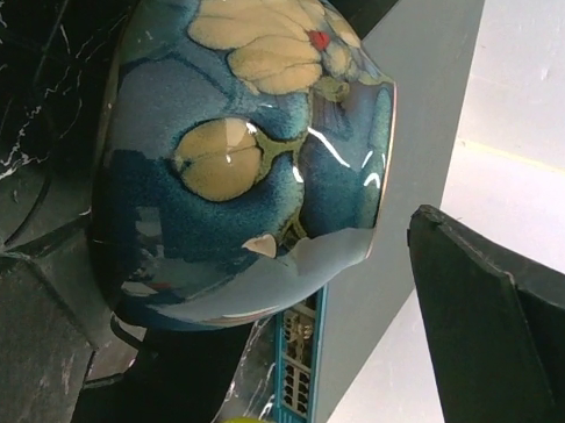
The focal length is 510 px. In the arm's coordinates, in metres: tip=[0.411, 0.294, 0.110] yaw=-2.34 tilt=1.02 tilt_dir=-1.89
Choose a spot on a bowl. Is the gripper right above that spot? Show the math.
Bowl: pixel (242, 171)
Going straight down, the gripper lands at: (72, 136)
Error right in the picture ≈ -0.024 m, ignoring height (the point only appears right of the landing spot because of the viewpoint)
Error up in the picture ≈ 0.030 m, ignoring height (the point only appears below the landing spot because of the viewpoint)
Picture right, in the arm's axes = (cos(yaw), sin(yaw)) = (cos(-2.34), sin(-2.34)) = (-0.696, -0.718)
Picture up, in the arm's axes = (-sin(yaw), cos(yaw)) = (0.718, -0.696)
Move = error right * picture right + error up * picture up = -0.024 * (-0.696, -0.718) + 0.030 * (0.718, -0.696) = (0.038, -0.004) m
New position = tip + move = (0.411, 0.294) + (0.038, -0.004) = (0.449, 0.290) m
Length of the move = sqrt(0.038^2 + (-0.004)^2) = 0.038 m
Lined up (within 0.02 m)? 0.038 >= 0.02, so no
